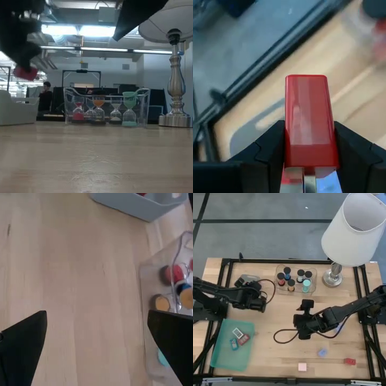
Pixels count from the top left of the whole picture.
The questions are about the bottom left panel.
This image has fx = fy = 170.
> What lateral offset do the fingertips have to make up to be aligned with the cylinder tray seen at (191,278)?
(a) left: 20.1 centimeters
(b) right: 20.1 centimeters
b
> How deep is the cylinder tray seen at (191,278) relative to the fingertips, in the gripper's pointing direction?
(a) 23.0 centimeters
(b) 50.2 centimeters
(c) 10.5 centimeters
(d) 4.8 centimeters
a
